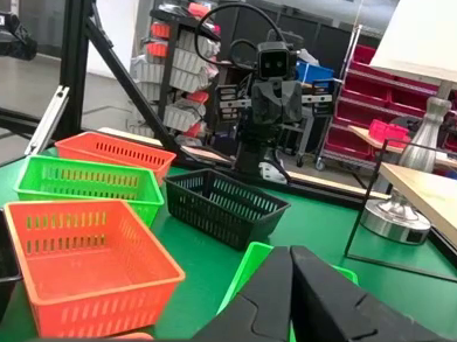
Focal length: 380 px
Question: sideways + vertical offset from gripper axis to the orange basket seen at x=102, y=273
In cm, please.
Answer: 15.5 centimetres left; 14.2 centimetres down.

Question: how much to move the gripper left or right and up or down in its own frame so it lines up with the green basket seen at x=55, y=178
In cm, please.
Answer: 25.7 centimetres left; 8.7 centimetres down.

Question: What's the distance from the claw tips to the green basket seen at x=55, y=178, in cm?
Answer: Around 44.9 centimetres.

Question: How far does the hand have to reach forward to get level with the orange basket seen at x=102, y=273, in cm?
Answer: Around 22.3 centimetres.

